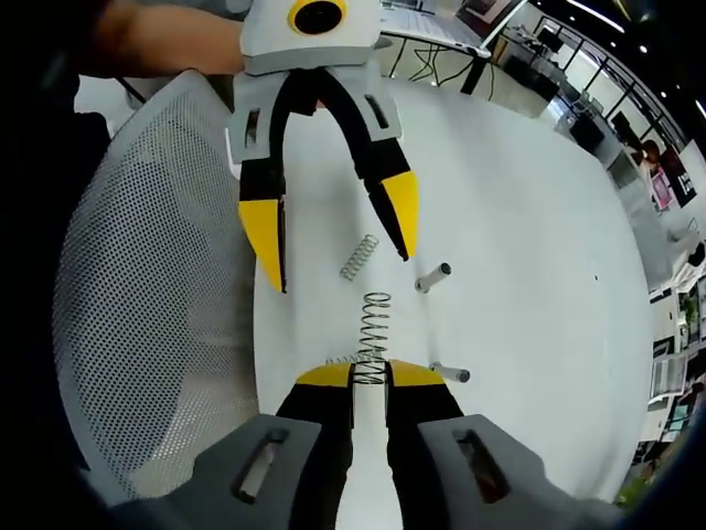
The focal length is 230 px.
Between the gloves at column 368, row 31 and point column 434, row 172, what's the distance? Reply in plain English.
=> I'd need a view that shows the gloves, and this one doesn't.
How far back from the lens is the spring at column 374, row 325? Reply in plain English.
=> The range from the camera to the spring at column 374, row 325 is 214 millimetres.
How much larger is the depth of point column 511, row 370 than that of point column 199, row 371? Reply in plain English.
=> From the camera, point column 511, row 370 is more distant than point column 199, row 371 by 47 millimetres.
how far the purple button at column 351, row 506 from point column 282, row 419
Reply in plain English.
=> This photo doesn't show any purple button.
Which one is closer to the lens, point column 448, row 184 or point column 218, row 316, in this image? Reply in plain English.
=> Measured from the camera, the closer of point column 448, row 184 and point column 218, row 316 is point column 218, row 316.
